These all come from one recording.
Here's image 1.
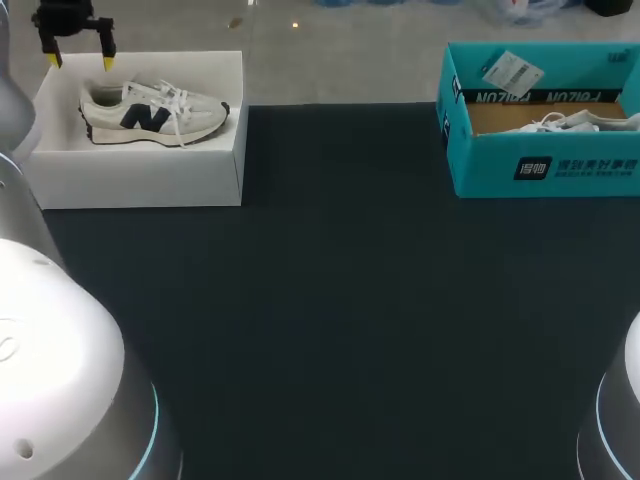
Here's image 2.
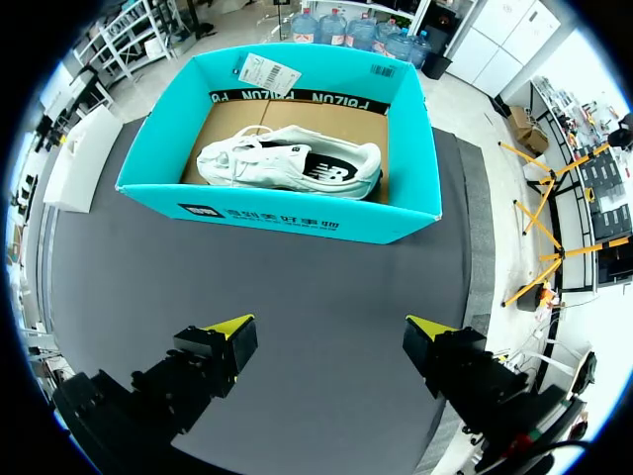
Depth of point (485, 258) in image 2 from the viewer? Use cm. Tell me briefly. Around 35.5 cm.
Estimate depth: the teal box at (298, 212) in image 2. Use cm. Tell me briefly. 21.5 cm from the camera.
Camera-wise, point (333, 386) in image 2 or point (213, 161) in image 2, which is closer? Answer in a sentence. Point (213, 161) in image 2 is nearer.
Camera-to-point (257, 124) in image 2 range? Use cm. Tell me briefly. Close to 34.4 cm.
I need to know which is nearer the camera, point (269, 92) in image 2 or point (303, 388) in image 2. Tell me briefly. Point (303, 388) in image 2, by the look of it.
